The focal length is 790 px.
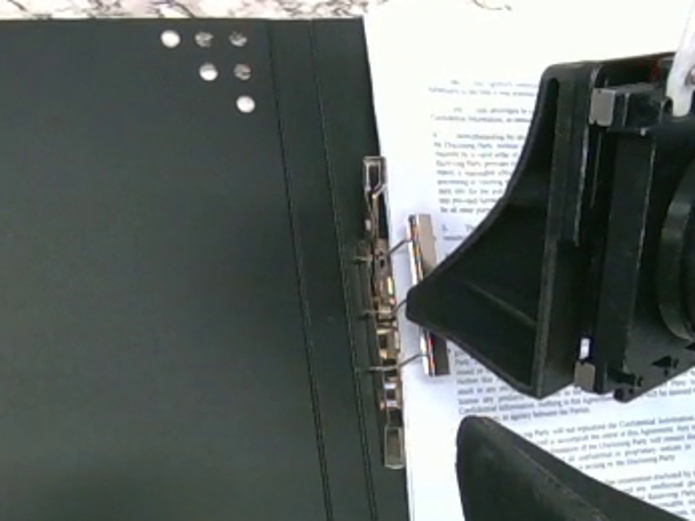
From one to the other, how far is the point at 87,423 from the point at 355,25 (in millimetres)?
215

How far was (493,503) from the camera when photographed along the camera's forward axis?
128 mm

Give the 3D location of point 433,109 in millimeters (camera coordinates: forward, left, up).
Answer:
(377, -39, 69)

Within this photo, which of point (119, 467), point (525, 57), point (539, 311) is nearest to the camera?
point (539, 311)

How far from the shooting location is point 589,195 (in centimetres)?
22.9

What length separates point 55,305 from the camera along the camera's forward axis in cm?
30.5

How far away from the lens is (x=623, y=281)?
0.23 metres

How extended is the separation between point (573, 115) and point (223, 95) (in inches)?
6.70

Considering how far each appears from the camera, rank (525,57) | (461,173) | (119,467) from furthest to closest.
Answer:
(525,57), (461,173), (119,467)

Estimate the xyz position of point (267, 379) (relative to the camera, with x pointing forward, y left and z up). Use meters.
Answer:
(0.327, 0.034, -0.050)

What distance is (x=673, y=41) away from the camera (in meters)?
0.43

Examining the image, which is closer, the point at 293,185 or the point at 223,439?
the point at 223,439

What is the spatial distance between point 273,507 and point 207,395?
5.4 cm

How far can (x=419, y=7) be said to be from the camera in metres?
0.39

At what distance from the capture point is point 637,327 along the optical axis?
0.23 metres

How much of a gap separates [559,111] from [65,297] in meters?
0.20

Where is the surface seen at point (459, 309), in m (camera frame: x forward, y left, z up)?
(0.289, -0.040, -0.018)

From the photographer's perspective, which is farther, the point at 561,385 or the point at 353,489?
the point at 353,489

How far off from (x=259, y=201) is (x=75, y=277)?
85 mm

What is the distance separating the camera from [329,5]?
0.37 meters

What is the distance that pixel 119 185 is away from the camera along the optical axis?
0.32 meters

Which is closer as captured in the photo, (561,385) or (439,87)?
(561,385)

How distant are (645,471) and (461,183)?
0.16m
